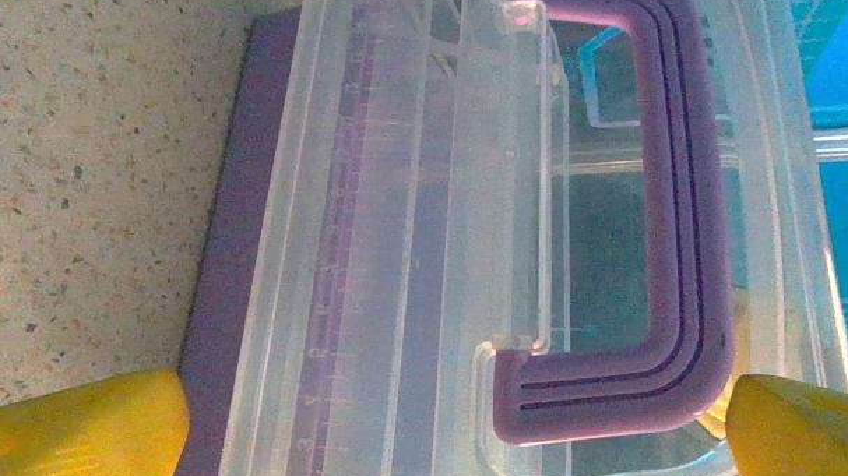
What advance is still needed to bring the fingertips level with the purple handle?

26 millimeters

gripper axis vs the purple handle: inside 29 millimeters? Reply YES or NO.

NO

